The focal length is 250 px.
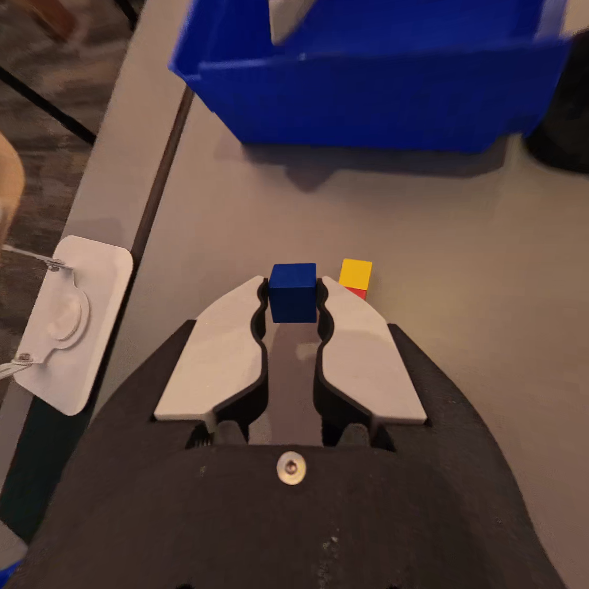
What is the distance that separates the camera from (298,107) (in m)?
0.223

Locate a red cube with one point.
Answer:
(358, 292)

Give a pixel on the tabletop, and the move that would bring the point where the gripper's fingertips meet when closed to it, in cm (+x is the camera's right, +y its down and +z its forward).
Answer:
(209,215), offset (-10.5, -9.1, 16.2)

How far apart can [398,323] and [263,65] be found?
0.234 metres

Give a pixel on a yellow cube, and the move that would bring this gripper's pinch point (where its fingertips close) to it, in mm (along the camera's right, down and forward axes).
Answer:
[355, 275], offset (54, -9, 71)

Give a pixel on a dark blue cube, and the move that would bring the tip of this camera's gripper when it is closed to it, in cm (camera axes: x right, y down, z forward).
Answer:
[292,296], offset (0.0, 0.9, -1.4)

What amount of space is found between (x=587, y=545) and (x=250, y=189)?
0.403 m

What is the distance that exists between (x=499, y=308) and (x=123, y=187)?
47.9 centimetres

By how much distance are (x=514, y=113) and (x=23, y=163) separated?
2.884 metres

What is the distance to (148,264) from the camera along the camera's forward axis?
1.058 ft

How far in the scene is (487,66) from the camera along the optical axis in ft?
0.486

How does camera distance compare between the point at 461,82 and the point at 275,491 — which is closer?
the point at 275,491

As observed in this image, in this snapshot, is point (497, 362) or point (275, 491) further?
point (497, 362)

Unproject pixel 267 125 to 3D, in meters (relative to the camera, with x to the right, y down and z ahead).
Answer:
(-0.028, -0.178, 0.260)

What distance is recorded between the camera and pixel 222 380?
2.80 inches

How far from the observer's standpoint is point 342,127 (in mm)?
235

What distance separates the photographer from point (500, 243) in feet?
0.682

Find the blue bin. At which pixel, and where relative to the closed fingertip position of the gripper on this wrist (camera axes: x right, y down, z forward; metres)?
[366,102], offset (0.059, -0.146, 0.052)

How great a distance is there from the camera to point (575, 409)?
176 millimetres

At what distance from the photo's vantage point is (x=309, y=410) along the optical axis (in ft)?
0.758

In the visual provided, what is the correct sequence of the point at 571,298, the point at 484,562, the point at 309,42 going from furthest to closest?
the point at 309,42
the point at 571,298
the point at 484,562

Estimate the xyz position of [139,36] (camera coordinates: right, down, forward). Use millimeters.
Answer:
(-261, -435, 417)
